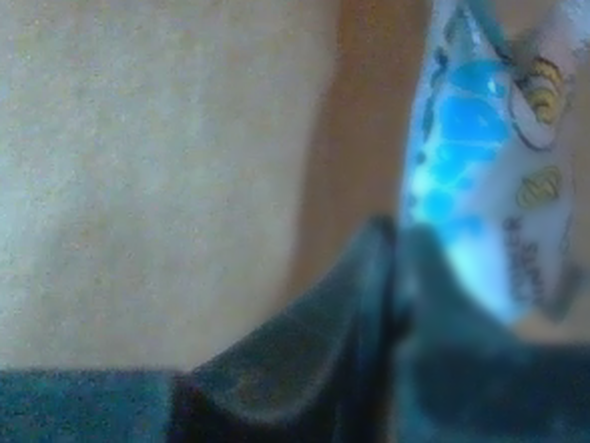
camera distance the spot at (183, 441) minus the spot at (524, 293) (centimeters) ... -13.8
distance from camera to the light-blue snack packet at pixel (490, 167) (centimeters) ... 15.9
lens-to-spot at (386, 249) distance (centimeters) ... 12.7
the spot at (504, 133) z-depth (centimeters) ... 16.0
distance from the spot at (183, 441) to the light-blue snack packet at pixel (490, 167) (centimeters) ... 13.3
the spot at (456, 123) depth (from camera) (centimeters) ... 15.6
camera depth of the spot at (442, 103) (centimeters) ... 15.7
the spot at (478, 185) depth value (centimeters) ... 15.9
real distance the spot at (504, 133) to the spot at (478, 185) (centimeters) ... 1.3
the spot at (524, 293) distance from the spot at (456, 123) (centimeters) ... 4.4
